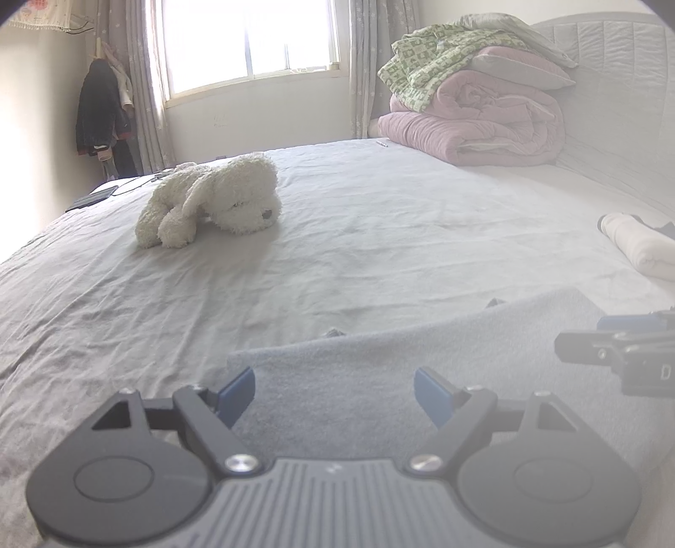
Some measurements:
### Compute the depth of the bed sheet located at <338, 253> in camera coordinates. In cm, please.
37.4 centimetres

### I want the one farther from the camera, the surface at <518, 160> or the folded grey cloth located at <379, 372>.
the surface at <518, 160>

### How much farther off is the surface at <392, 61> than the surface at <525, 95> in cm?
23.1 centimetres

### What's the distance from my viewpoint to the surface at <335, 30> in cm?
170.1 centimetres

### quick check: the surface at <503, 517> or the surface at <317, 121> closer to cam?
the surface at <503, 517>

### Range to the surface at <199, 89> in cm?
183.0 centimetres

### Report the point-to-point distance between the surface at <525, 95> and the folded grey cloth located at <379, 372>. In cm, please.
103.3 centimetres

